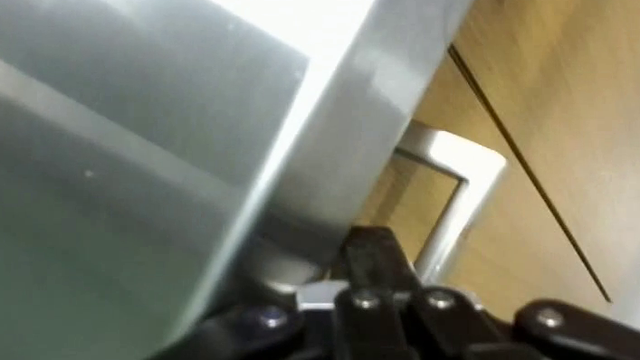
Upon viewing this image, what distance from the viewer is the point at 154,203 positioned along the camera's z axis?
0.140 m

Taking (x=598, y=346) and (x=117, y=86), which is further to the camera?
(x=117, y=86)

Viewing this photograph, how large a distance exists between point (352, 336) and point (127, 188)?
0.062m

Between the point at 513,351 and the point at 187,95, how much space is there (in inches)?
3.17

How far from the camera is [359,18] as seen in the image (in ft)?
0.422

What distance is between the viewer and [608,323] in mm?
125

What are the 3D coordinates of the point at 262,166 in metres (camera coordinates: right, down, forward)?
(-0.012, -0.003, 0.131)

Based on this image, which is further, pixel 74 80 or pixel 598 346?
pixel 74 80

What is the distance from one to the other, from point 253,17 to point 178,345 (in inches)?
2.66

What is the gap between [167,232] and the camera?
0.452 ft

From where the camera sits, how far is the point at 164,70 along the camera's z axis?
143 millimetres

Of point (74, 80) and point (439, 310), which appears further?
point (74, 80)

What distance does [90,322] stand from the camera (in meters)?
0.142

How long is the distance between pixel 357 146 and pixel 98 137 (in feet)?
0.193

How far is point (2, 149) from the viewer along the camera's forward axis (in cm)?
15.9

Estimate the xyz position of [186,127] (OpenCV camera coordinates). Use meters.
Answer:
(-0.028, -0.011, 0.139)

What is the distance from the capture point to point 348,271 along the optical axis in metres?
0.146
